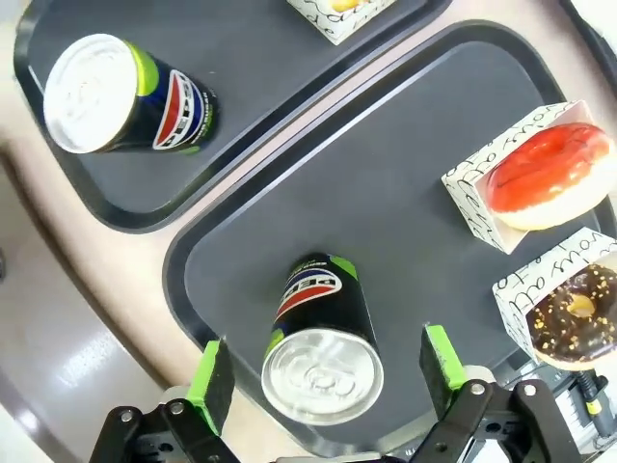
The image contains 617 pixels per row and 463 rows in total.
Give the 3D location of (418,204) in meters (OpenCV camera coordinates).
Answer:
(0.077, -0.023, 0.237)

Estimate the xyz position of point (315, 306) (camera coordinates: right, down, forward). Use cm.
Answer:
(0.3, 3.2, 15.6)

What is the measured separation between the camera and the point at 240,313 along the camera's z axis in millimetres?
259

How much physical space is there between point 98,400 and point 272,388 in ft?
0.892

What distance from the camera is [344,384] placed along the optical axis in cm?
13.8

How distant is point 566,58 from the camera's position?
8.06 inches

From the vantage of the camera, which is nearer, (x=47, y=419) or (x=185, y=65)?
(x=185, y=65)

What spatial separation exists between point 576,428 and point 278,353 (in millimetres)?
731

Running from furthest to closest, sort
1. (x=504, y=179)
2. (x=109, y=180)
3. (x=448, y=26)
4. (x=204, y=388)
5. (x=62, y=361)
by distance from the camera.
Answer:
(x=62, y=361), (x=109, y=180), (x=448, y=26), (x=504, y=179), (x=204, y=388)

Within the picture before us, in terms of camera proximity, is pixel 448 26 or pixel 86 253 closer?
pixel 448 26

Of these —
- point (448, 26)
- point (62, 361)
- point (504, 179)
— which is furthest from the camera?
point (62, 361)

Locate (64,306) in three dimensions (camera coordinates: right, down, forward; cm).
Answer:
(-22.6, 6.5, 26.4)

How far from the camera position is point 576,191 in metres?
0.142

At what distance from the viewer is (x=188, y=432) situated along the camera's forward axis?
0.281ft

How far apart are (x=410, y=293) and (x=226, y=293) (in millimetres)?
138

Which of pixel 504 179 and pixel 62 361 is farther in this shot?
pixel 62 361

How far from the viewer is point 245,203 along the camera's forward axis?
24.0cm

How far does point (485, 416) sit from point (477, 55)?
23.7 centimetres

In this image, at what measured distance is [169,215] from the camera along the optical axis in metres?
0.240

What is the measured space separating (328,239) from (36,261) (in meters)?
0.269

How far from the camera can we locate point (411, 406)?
0.277 m

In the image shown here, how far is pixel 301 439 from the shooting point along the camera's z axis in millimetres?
281

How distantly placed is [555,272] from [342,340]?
7.31 inches
